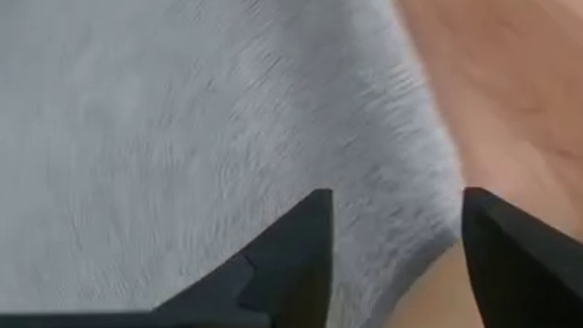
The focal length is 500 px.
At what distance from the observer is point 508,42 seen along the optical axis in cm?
13.4

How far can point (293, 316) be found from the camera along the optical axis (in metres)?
0.069

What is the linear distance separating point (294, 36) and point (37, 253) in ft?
0.450

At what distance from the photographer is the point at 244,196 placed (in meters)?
0.169

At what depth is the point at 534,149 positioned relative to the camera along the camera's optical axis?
0.127 metres

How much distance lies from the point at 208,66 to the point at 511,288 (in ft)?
0.450

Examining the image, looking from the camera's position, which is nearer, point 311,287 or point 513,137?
point 311,287

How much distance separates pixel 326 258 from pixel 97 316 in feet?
0.182

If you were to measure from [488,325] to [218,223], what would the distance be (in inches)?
4.10

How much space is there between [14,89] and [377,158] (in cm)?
17.9

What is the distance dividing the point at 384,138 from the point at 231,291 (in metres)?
0.090

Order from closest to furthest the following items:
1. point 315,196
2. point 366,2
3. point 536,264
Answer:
point 536,264 < point 315,196 < point 366,2

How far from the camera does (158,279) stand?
0.183 m

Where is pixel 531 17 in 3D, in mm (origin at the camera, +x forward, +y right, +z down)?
(132, 69, -42)

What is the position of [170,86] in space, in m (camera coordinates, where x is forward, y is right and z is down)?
(0.193, -0.045, -0.030)

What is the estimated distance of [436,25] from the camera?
145 millimetres

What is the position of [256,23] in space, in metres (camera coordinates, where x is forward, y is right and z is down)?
(0.176, -0.012, -0.050)

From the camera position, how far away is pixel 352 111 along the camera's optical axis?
15.1 cm

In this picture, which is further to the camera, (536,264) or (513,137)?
(513,137)

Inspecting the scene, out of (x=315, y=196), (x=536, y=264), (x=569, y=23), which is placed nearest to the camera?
(x=536, y=264)

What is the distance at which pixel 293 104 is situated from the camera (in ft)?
0.537

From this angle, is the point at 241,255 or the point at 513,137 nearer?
the point at 241,255

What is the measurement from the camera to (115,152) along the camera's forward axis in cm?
20.3
